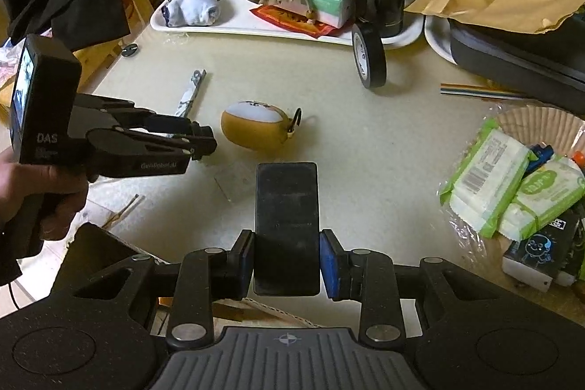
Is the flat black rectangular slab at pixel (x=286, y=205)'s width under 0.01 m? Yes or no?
No.

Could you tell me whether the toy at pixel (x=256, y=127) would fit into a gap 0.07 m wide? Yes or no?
Yes.

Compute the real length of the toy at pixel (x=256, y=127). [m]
0.073 m or so.

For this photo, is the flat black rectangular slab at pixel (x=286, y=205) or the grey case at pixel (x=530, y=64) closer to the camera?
Going with the flat black rectangular slab.

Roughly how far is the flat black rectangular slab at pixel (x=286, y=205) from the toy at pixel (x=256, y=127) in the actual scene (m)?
~0.168 m

